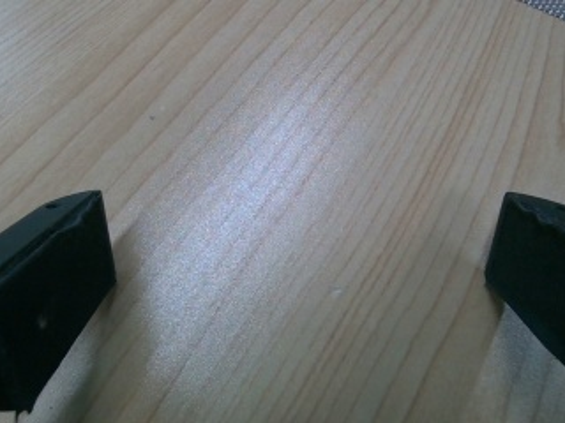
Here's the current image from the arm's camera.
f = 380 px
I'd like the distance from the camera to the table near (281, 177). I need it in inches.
4.2 inches

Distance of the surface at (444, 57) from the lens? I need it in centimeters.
12.6 centimeters

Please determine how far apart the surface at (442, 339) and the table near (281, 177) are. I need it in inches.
2.3 inches

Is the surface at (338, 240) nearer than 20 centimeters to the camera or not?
Yep

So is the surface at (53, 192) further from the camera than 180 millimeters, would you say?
Nope

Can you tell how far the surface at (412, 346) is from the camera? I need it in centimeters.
9.1 centimeters

